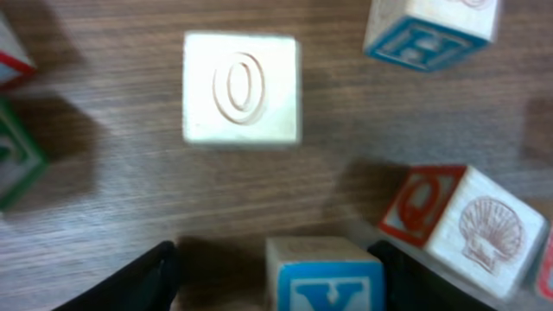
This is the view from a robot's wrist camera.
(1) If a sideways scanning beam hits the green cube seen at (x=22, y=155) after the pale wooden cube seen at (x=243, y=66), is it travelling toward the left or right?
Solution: left
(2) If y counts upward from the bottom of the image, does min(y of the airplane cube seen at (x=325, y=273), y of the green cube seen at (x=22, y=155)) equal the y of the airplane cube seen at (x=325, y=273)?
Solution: yes
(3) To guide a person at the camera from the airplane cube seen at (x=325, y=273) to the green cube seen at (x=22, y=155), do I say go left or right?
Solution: left
